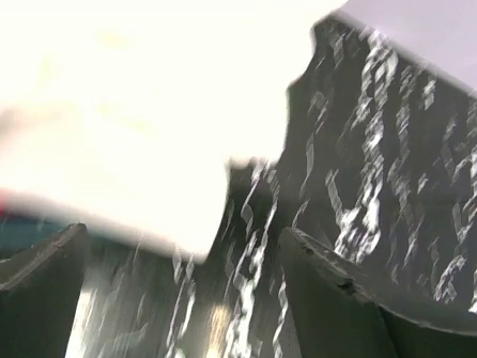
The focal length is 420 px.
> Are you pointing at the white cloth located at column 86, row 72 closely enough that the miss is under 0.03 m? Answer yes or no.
No.
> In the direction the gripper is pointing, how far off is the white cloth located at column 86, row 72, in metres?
0.093 m.
